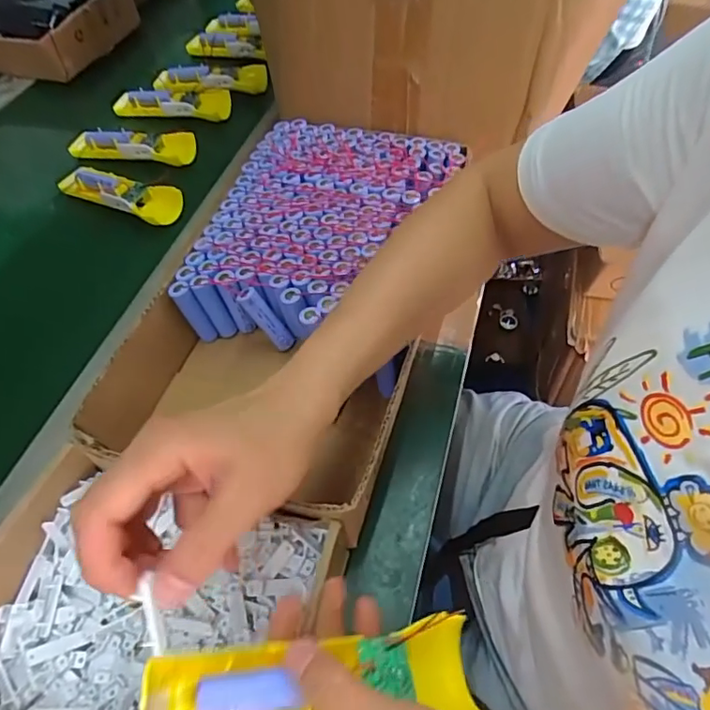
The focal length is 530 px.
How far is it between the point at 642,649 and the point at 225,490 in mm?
192

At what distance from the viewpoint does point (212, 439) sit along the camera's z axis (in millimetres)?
263

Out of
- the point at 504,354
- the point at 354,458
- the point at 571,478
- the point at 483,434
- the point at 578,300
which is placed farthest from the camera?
the point at 504,354

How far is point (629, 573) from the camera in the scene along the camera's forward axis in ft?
0.774

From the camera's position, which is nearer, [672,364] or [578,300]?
[672,364]

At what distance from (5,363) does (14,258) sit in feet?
0.419

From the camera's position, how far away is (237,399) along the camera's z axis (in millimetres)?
288

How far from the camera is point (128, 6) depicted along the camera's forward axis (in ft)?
2.726

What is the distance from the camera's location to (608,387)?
260 millimetres

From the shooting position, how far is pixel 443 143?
54.9 cm

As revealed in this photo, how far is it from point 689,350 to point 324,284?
0.298 meters

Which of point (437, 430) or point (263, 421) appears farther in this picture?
point (437, 430)

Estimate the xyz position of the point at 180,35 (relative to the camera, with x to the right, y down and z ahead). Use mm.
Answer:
(-306, -562, 938)

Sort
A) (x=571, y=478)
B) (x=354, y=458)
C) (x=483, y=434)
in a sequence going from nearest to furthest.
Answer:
1. (x=571, y=478)
2. (x=354, y=458)
3. (x=483, y=434)

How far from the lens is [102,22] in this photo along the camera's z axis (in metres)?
0.774

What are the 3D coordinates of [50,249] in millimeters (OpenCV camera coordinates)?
(-362, -126, 647)

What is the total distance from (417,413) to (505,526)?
0.128 metres

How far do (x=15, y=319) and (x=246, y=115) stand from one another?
15.66 inches

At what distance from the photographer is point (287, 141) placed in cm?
56.6

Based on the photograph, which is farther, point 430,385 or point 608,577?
point 430,385

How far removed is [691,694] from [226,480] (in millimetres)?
207

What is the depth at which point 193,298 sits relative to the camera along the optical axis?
47.2cm

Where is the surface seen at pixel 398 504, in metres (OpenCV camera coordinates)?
(0.034, 0.117, 0.423)
